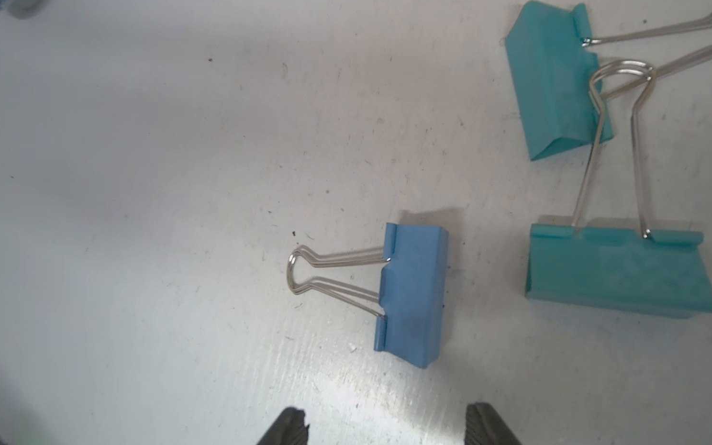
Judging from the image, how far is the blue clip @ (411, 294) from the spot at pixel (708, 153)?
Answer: approx. 0.108 metres
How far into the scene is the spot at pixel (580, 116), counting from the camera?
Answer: approx. 0.110 metres
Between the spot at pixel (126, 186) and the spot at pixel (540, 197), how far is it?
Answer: approx. 0.234 metres
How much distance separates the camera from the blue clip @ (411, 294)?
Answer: approx. 0.123 metres
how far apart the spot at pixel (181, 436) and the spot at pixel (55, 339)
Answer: approx. 0.122 metres
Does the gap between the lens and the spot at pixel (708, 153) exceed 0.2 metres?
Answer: no
